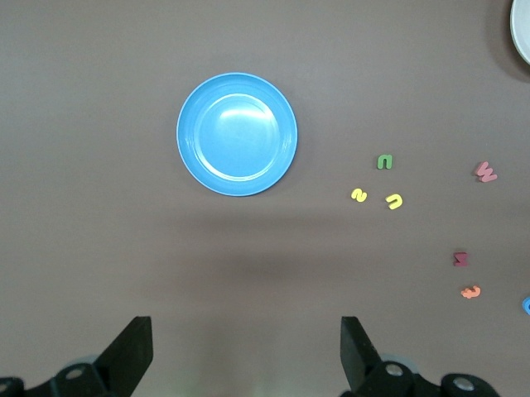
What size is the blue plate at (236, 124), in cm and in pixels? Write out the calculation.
Actual span ≈ 19.6 cm
Edge pixels: (236, 73), (236, 195)
Span in the image = 195 - 73 = 122 px
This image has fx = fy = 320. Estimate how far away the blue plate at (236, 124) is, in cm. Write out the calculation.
Distance = focal length × actual span / span in the image = 320 × 19.6 / 122 = 51.4 cm
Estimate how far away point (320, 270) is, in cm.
58.2
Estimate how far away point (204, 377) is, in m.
0.631
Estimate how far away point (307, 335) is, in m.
0.607
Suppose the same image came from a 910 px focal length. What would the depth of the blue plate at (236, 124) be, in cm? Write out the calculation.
Distance = focal length × actual span / span in the image = 910 × 19.6 / 122 = 146.2 cm
